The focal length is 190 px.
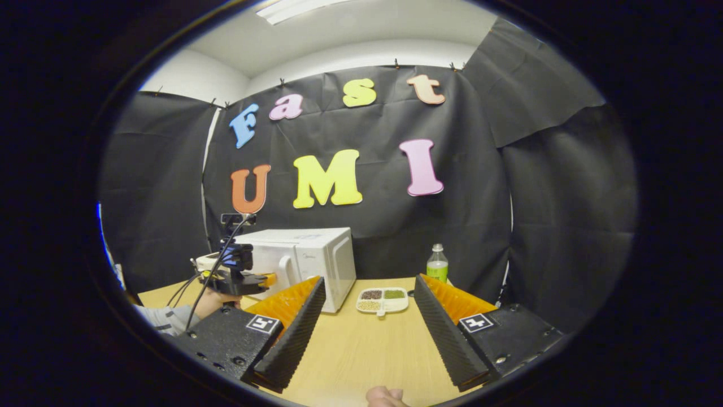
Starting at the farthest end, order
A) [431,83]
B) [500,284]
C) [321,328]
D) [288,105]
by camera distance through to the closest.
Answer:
[288,105], [431,83], [500,284], [321,328]

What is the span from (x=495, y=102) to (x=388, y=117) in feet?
1.895

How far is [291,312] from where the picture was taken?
0.088 m

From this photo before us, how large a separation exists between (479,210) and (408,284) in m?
0.457

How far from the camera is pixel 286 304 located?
97mm

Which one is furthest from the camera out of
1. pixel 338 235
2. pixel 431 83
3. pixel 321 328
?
pixel 431 83

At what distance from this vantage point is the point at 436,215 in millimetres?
710

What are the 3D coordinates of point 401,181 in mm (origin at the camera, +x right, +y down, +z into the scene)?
(165, -124, 744)

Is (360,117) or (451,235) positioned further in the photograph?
(360,117)

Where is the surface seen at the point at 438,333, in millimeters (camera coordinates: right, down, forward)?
(46, 87, 77)

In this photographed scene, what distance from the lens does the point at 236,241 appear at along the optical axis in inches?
18.98

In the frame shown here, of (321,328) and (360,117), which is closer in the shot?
(321,328)

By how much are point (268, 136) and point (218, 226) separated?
2.108 feet

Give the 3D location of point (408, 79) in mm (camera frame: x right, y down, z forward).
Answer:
(258, -821, 760)

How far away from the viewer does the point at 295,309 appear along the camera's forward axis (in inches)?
3.65

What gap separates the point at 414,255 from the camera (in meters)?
0.721

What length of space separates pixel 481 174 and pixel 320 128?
2.689 feet

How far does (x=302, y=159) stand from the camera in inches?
32.77

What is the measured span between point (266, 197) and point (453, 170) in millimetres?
902

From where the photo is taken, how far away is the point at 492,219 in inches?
25.26

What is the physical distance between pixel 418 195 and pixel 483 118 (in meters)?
0.593

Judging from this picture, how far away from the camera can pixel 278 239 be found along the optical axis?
482 millimetres

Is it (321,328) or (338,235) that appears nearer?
(321,328)
